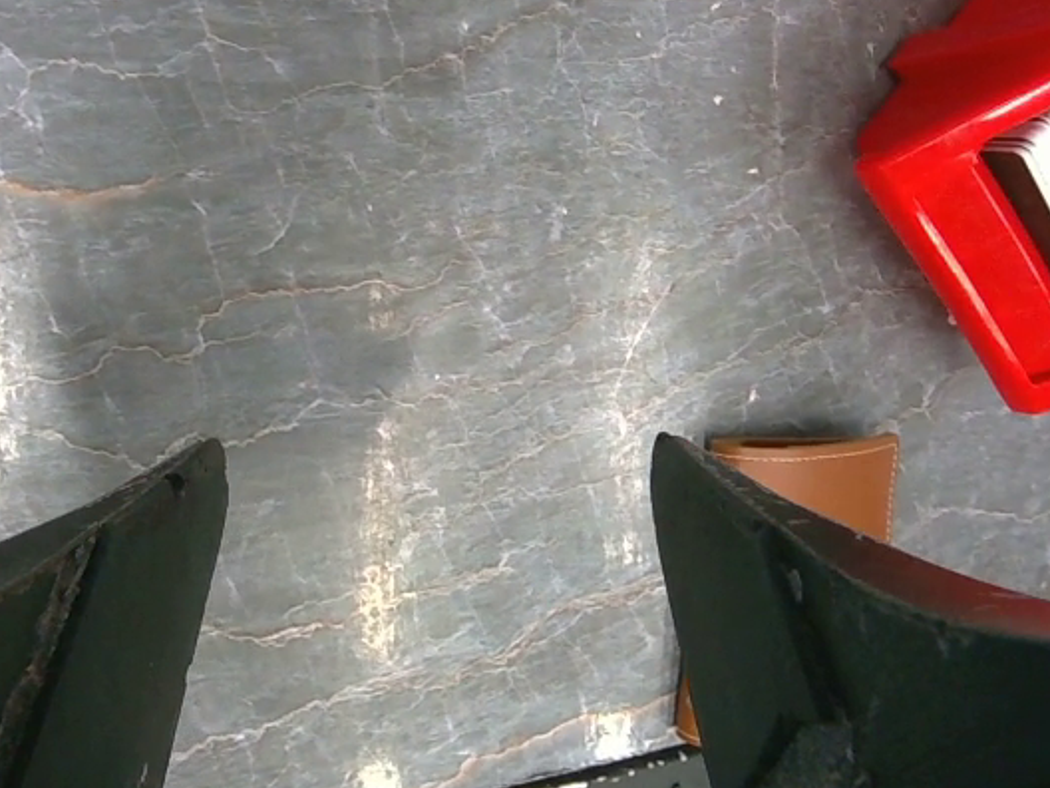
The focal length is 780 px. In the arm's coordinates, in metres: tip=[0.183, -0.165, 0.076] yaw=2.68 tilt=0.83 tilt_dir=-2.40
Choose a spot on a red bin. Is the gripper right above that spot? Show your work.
Red bin: pixel (973, 182)
Spot straight below the gripper: (348, 410)
Error right in the image: about 0.175 m
Error up in the image: about 0.063 m
Image right, in the arm's axes = (cos(yaw), sin(yaw)) = (cos(2.68), sin(2.68)) = (-0.895, 0.445)
Image up, in the arm's axes = (-sin(yaw), cos(yaw)) = (-0.445, -0.895)
Move = error right * image right + error up * image up = 0.175 * (-0.895, 0.445) + 0.063 * (-0.445, -0.895) = (-0.185, 0.021) m
New position = tip + move = (0.183, -0.165) + (-0.185, 0.021) = (-0.002, -0.144) m
Length of the move = sqrt((-0.185)^2 + 0.021^2) = 0.186 m
Lined up (within 0.02 m)? 0.186 >= 0.02, so no
